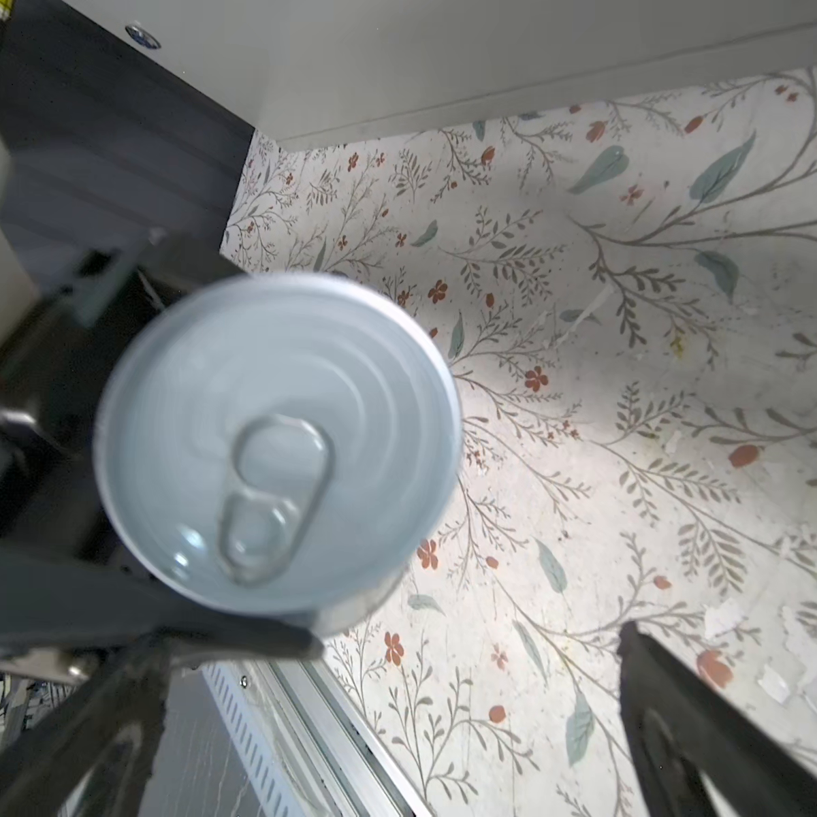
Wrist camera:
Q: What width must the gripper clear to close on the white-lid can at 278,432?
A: 78 mm
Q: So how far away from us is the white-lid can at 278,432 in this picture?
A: 103 mm
